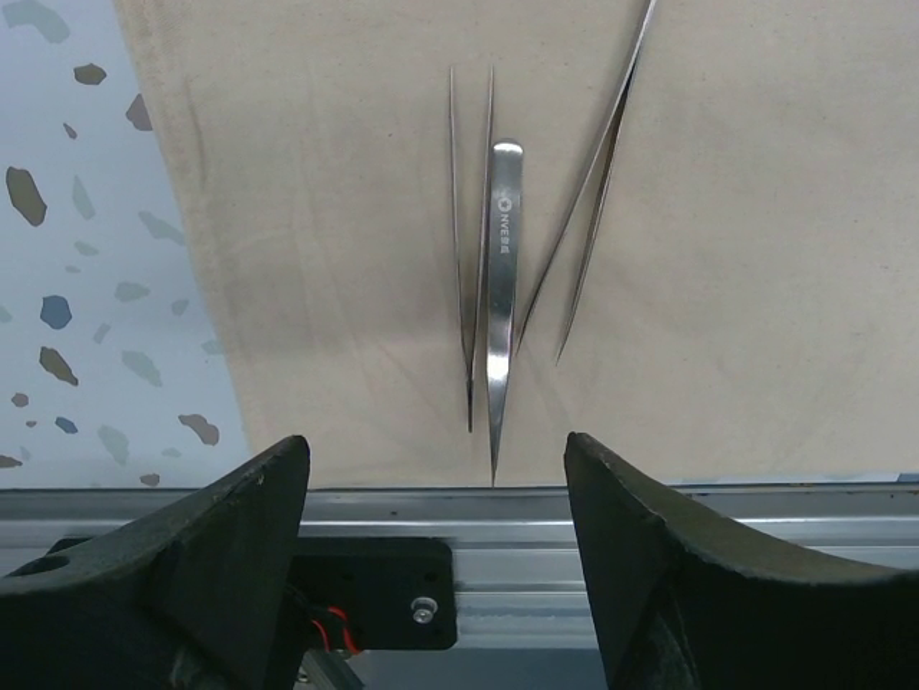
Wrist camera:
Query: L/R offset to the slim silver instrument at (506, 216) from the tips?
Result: right by 2.2 centimetres
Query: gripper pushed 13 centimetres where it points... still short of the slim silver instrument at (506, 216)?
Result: no
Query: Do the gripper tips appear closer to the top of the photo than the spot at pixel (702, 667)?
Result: yes
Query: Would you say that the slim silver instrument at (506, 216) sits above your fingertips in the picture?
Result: yes
